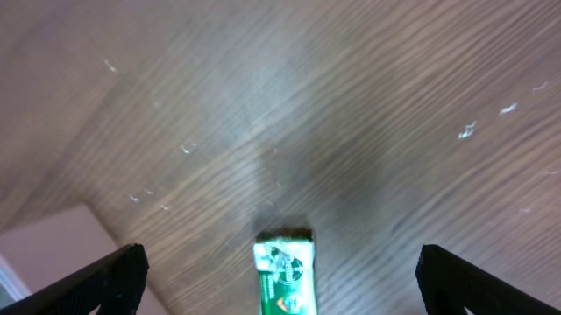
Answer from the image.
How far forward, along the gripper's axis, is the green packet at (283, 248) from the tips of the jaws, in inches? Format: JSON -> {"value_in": 5.2}
